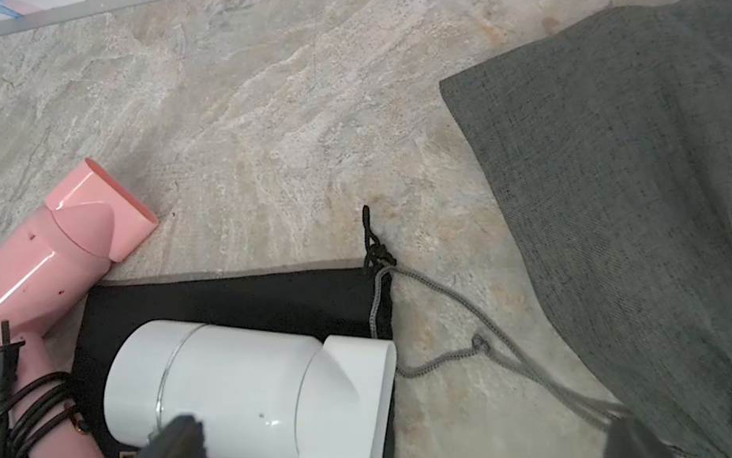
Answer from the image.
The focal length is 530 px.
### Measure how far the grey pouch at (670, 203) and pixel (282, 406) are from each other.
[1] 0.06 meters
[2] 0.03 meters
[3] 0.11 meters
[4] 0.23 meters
[4]

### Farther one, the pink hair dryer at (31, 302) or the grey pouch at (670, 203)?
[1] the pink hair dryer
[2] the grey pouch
[1]

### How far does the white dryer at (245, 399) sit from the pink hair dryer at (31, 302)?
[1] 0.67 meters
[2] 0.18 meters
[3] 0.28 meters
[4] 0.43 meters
[2]

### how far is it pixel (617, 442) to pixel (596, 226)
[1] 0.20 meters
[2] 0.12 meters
[1]

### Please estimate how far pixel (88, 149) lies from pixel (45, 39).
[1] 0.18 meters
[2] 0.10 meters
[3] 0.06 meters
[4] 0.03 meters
[1]

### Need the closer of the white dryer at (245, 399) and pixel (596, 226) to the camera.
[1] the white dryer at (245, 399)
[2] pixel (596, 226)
[2]

